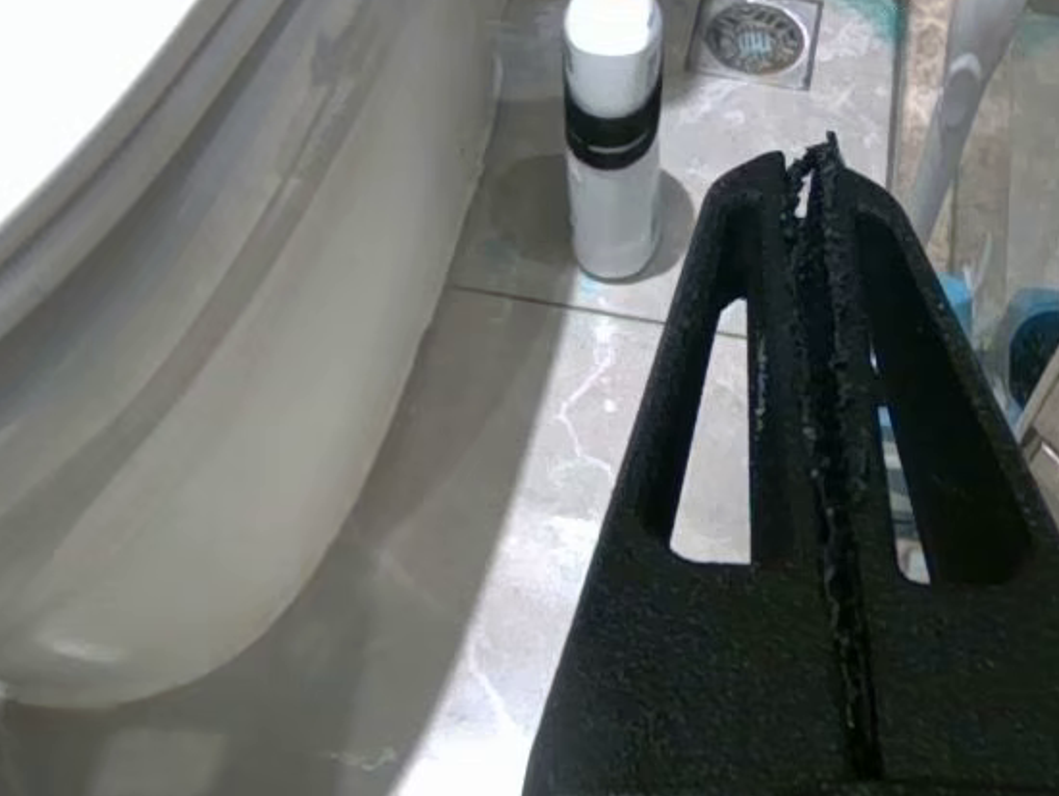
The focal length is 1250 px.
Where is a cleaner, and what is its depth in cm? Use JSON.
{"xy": [613, 108], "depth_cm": 74.1}
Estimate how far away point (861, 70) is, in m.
1.017
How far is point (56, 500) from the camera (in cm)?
43.9
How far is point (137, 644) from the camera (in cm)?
66.4
